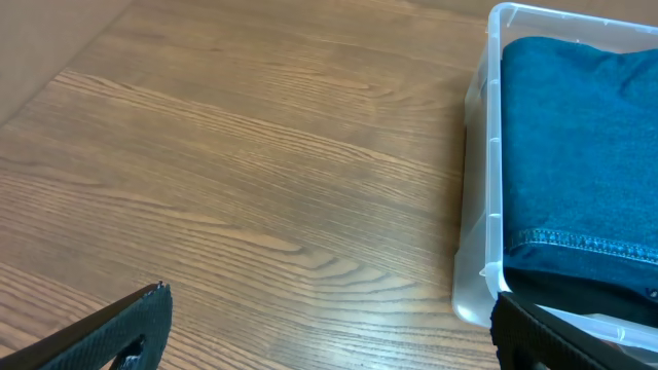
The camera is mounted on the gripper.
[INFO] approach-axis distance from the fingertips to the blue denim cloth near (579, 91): 30 cm.
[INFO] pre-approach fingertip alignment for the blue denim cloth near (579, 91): 27 cm right, 1 cm up.
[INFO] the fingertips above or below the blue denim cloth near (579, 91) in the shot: Below.
